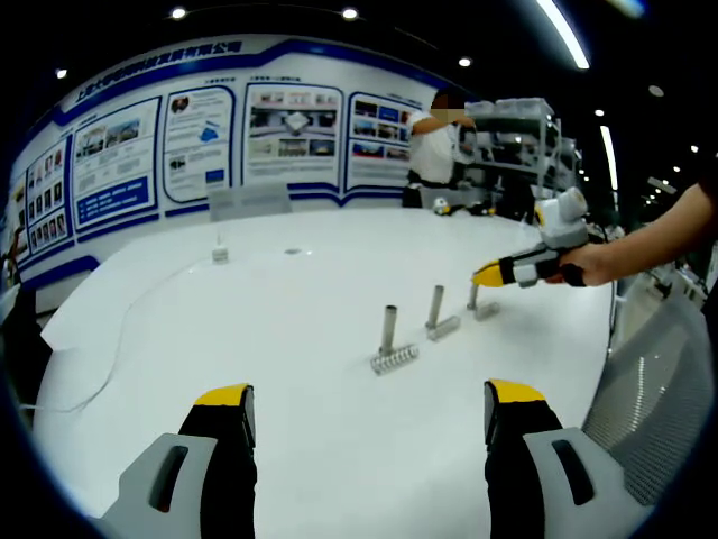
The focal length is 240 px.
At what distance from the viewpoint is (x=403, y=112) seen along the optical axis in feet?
7.295

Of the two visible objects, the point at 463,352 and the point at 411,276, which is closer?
the point at 463,352

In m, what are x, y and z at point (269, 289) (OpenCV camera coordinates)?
(-0.159, 0.023, 0.372)

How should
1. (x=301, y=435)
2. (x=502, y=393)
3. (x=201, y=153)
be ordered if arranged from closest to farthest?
1. (x=502, y=393)
2. (x=301, y=435)
3. (x=201, y=153)

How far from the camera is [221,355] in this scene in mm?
221

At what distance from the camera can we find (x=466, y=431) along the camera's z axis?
0.156 meters

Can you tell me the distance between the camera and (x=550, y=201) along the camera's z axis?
0.230 meters

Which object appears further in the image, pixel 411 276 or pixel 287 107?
pixel 287 107

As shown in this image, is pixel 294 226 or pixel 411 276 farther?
pixel 294 226

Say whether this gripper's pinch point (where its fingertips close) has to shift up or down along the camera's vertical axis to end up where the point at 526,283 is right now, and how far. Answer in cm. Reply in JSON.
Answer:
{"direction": "up", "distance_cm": 4.7}

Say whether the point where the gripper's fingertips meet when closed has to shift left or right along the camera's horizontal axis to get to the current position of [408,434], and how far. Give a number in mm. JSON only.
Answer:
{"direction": "right", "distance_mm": 31}

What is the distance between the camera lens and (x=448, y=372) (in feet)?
0.736

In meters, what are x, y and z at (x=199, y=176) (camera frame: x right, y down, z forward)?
(-1.449, -0.853, 1.567)

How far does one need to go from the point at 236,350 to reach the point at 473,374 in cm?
26.3

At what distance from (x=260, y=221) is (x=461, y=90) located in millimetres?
3366

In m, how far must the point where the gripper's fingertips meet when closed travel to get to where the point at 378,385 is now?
0.104

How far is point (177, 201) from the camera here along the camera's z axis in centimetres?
154.2

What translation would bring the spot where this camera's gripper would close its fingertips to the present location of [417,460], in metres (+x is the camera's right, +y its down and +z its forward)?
(0.035, 0.080, 0.020)

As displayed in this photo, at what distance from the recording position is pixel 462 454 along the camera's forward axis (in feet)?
0.446

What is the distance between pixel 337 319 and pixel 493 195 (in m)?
2.540

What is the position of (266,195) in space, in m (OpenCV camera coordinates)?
(-0.495, -0.393, 1.066)

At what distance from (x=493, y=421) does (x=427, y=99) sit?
320.9 cm

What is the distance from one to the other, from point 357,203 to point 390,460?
248.1cm

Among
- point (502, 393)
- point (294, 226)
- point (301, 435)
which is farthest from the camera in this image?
point (294, 226)

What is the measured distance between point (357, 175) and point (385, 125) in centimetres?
67.2

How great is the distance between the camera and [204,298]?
32.5cm

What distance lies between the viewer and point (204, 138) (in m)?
1.446
